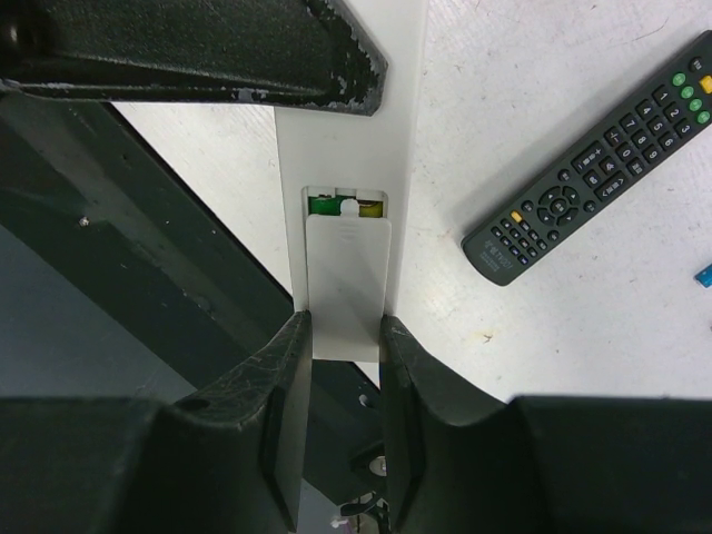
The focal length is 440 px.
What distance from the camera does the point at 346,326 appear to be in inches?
5.85

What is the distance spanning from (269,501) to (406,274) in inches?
10.78

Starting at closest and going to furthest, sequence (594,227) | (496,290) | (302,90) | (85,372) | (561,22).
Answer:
(302,90), (561,22), (594,227), (496,290), (85,372)

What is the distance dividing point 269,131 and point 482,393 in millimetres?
250

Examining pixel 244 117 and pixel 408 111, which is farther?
pixel 244 117

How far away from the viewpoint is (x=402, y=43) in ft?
0.301

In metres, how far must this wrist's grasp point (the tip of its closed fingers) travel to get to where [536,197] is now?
0.188

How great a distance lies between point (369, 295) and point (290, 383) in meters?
0.056

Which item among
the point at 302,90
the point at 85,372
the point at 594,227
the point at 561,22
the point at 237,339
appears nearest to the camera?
the point at 302,90

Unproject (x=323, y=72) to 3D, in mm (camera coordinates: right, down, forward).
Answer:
(-6, -41, 92)

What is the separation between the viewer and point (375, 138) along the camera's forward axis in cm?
10.6

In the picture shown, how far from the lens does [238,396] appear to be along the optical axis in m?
0.075

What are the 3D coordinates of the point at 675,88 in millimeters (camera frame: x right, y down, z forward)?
(187, -102, 251)

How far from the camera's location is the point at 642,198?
0.299 m

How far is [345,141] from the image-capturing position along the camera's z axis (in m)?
0.108

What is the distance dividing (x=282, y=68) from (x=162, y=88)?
2.5 centimetres

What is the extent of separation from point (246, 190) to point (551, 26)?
0.217m

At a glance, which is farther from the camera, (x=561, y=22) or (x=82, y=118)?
(x=82, y=118)

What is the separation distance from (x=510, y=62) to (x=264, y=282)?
0.750ft

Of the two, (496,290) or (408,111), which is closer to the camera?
(408,111)

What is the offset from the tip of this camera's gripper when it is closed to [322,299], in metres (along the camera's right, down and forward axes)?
(-0.007, -0.008, -0.007)

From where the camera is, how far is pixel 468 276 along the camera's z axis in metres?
0.335

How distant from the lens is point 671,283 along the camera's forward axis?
0.330 meters

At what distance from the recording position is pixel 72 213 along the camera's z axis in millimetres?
322

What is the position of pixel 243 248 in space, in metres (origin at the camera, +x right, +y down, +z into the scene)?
(-0.084, -0.013, 0.333)

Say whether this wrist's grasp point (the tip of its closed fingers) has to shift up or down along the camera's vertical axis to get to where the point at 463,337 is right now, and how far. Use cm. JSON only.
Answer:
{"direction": "down", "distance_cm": 4.1}

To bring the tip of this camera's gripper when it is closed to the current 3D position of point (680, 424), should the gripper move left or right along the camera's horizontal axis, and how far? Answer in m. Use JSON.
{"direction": "right", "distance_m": 0.027}
